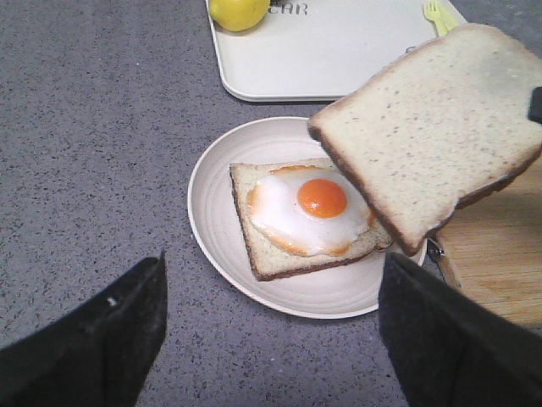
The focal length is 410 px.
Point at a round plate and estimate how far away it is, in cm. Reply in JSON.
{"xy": [343, 292], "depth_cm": 32.0}
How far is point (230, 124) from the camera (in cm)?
42.0
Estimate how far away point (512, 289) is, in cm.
33.3
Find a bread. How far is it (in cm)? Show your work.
Position in the image: (435, 135)
Endpoints: (398, 59), (493, 190)
Apparent span = √((493 − 398)² + (190 − 59)²) = 162 px
Physical span ≈ 10.1 cm
Depth = focal length × physical span / apparent span = 410 × 10.1 / 162 = 25.6 cm
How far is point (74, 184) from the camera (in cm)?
34.6
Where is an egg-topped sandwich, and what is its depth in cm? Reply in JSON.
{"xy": [307, 222], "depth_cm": 32.9}
